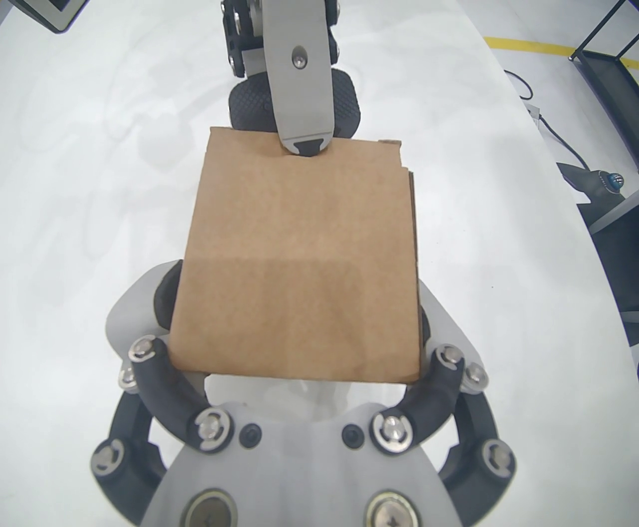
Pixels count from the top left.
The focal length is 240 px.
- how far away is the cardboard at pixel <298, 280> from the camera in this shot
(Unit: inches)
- Around 3.2 in.
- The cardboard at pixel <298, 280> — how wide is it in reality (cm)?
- Around 8.1 cm.
